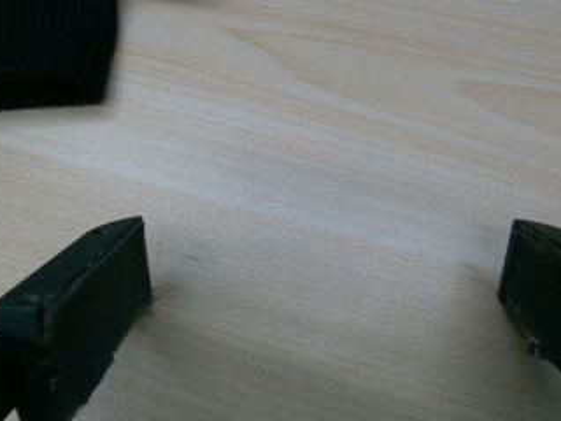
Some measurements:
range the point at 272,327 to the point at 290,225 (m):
0.029
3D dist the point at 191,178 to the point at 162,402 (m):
0.061
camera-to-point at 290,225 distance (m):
0.109
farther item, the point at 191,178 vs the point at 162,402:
point at 191,178
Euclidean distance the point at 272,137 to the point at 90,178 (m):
0.058
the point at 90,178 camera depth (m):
0.118
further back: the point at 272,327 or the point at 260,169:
point at 260,169
